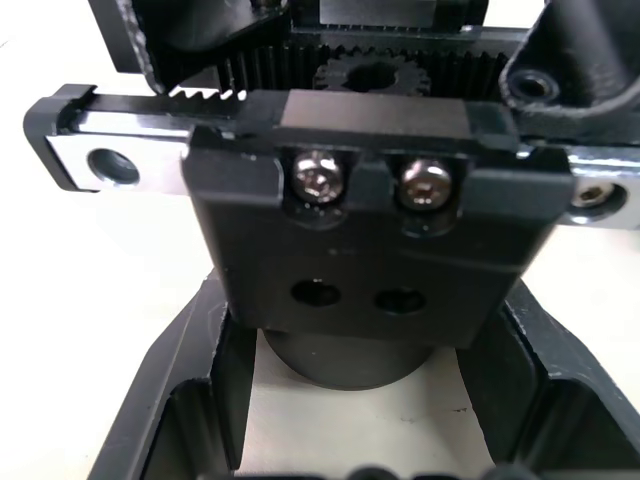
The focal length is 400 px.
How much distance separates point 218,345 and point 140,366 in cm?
1.2

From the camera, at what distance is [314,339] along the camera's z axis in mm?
73

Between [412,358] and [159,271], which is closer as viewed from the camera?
[412,358]

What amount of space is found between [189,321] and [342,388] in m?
0.039

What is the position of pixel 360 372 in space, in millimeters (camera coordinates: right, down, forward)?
(9, 27, 80)

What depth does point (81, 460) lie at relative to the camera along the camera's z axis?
80mm

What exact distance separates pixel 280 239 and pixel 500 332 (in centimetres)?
4.2

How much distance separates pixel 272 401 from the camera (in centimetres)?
8.8

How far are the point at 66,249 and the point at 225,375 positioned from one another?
8.2 cm

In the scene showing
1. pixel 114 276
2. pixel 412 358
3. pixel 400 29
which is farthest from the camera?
pixel 114 276

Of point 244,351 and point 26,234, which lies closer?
point 244,351

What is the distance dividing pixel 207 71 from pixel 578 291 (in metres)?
0.103

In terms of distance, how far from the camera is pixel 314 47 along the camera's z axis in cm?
6.1

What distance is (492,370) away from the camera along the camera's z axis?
0.068m

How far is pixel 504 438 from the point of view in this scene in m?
0.066

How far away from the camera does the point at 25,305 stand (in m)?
0.104

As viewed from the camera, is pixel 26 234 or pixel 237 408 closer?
pixel 237 408

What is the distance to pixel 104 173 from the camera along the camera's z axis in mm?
61

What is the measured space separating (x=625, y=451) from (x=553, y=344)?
0.050 ft

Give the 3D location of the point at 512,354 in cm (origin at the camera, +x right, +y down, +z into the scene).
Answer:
(3.1, 1.8, 6.3)

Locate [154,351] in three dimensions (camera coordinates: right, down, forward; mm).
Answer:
(-26, 18, 62)

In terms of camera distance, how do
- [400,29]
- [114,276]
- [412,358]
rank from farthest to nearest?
[114,276] > [412,358] > [400,29]

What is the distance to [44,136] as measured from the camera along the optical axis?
0.182 ft
